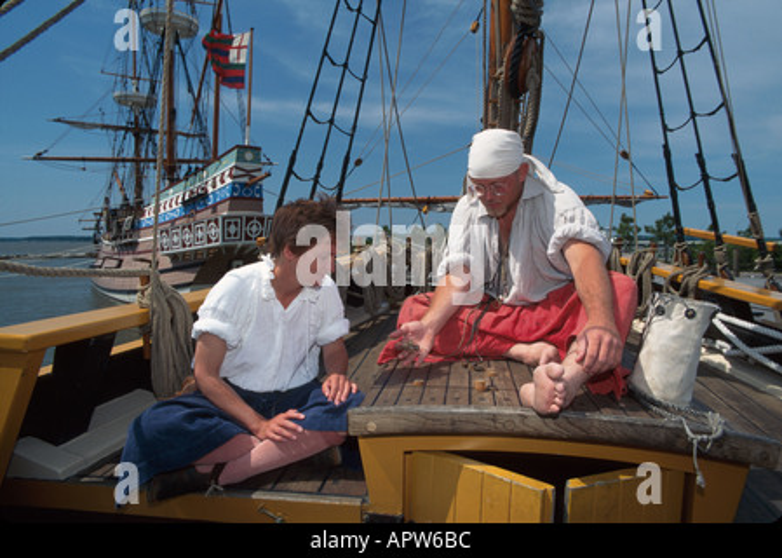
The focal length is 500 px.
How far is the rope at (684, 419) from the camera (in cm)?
149.5
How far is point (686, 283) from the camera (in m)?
3.248
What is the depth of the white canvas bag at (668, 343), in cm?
165.0
